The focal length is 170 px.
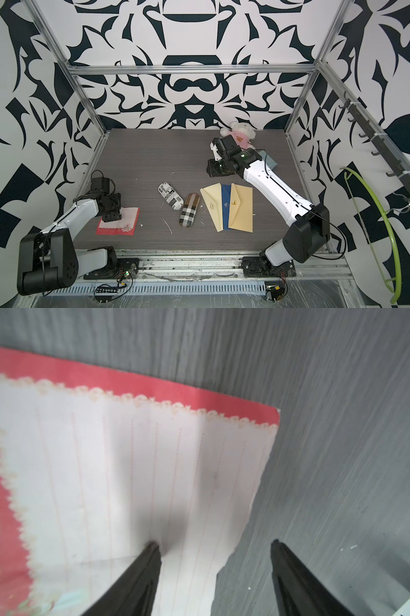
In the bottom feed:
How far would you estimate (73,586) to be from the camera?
0.290ft

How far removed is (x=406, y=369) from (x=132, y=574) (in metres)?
0.165

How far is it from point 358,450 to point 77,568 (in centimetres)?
16.5

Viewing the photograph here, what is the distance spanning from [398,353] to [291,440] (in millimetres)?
67

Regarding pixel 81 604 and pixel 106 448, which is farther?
pixel 81 604

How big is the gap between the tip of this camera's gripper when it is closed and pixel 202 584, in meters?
0.037

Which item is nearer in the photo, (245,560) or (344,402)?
(344,402)

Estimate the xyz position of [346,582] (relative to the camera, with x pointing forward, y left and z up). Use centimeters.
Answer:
(20.2, -17.0, -13.5)

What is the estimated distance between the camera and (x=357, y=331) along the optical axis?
0.069m

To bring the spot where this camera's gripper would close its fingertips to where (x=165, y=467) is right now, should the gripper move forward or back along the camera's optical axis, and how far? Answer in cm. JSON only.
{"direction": "back", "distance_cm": 2.3}

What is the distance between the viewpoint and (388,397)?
0.090 meters

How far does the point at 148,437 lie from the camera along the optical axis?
66 millimetres

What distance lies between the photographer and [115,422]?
0.061 metres

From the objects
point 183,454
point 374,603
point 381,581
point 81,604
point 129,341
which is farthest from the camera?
point 374,603

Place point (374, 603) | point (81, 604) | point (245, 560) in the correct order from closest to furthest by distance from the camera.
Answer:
point (81, 604)
point (245, 560)
point (374, 603)

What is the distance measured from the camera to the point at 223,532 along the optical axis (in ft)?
0.333

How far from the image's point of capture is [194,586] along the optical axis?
0.116 m

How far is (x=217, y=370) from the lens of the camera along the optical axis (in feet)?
0.202

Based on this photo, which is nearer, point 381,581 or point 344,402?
point 344,402

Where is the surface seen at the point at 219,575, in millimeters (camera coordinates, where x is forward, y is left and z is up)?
(120, -10, -72)

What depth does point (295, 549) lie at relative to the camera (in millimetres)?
134

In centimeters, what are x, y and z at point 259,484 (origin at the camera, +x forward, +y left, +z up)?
(9.3, -3.0, -1.1)

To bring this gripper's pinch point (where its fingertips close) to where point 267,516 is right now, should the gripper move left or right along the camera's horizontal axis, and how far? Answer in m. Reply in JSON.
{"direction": "right", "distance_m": 0.034}

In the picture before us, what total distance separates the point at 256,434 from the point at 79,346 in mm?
70

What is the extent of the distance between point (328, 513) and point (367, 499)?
40 mm

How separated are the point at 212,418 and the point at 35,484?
68mm

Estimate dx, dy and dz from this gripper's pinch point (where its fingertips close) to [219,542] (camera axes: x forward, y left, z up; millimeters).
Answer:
(7, -4, 3)
